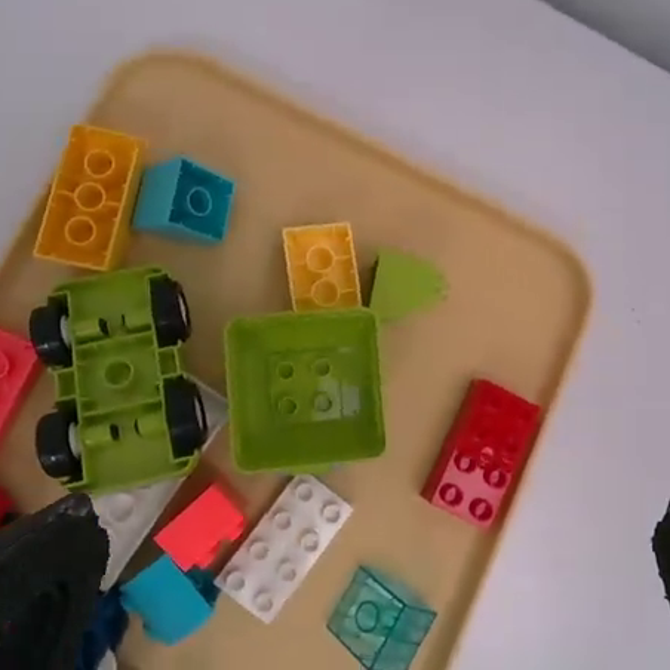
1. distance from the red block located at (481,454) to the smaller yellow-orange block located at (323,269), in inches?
4.5
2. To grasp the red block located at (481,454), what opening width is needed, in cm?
4.1
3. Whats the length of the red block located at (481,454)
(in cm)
6.3
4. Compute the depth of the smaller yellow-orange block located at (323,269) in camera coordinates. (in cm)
27.3
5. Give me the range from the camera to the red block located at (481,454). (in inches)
10.8
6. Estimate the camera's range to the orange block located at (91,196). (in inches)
10.4
